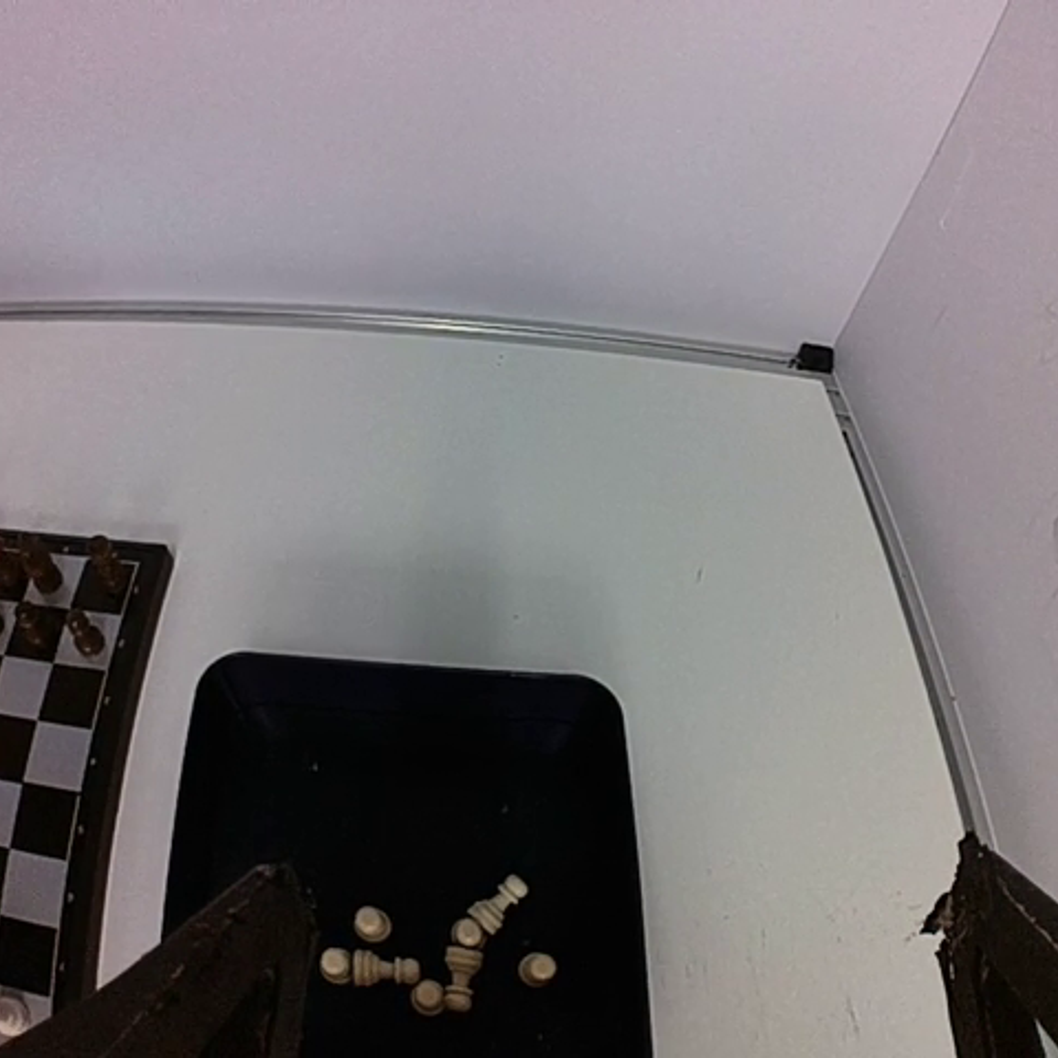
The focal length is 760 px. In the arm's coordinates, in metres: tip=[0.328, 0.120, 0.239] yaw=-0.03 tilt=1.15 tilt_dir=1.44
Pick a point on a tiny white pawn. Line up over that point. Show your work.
Tiny white pawn: pixel (373, 926)
Going straight down, the gripper lands at: (502, 1001)
Error right in the picture ≈ -0.055 m
Error up in the picture ≈ 0.025 m
Picture right, in the arm's axes = (cos(yaw), sin(yaw)) = (cos(-0.03), sin(-0.03)) = (1.000, -0.030)
Picture up, in the arm's axes = (-sin(yaw), cos(yaw)) = (0.030, 1.000)
Move = error right * picture right + error up * picture up = -0.055 * (1.000, -0.030) + 0.025 * (0.030, 1.000) = (-0.054, 0.027) m
Target = tip + move = (0.328, 0.120) + (-0.054, 0.027) = (0.274, 0.147) m
Distance to move = sqrt((-0.054)^2 + 0.027^2) = 0.060 m
Lined up before moving (within 0.02 m)? 0.060 >= 0.02, so no
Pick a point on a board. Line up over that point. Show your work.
Board: pixel (31, 717)
Going straight down, the gripper lands at: (502, 1001)
Error right in the picture ≈ -0.241 m
Error up in the picture ≈ 0.090 m
Picture right, in the arm's axes = (cos(yaw), sin(yaw)) = (cos(-0.03), sin(-0.03)) = (1.000, -0.030)
Picture up, in the arm's axes = (-sin(yaw), cos(yaw)) = (0.030, 1.000)
Move = error right * picture right + error up * picture up = -0.241 * (1.000, -0.030) + 0.090 * (0.030, 1.000) = (-0.238, 0.097) m
Target = tip + move = (0.328, 0.120) + (-0.238, 0.097) = (0.090, 0.217) m
Distance to move = sqrt((-0.238)^2 + 0.097^2) = 0.257 m
Lined up before moving (within 0.02 m)? 0.257 >= 0.02, so no
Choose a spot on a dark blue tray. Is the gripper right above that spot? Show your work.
Dark blue tray: pixel (408, 783)
Going straight down, the gripper lands at: (502, 1001)
Error right in the picture ≈ -0.048 m
Error up in the picture ≈ 0.097 m
Picture right, in the arm's axes = (cos(yaw), sin(yaw)) = (cos(-0.03), sin(-0.03)) = (1.000, -0.030)
Picture up, in the arm's axes = (-sin(yaw), cos(yaw)) = (0.030, 1.000)
Move = error right * picture right + error up * picture up = -0.048 * (1.000, -0.030) + 0.097 * (0.030, 1.000) = (-0.045, 0.098) m
Target = tip + move = (0.328, 0.120) + (-0.045, 0.098) = (0.283, 0.218) m
Distance to move = sqrt((-0.045)^2 + 0.098^2) = 0.108 m
Lined up (within 0.02 m)? 0.108 >= 0.02, so no
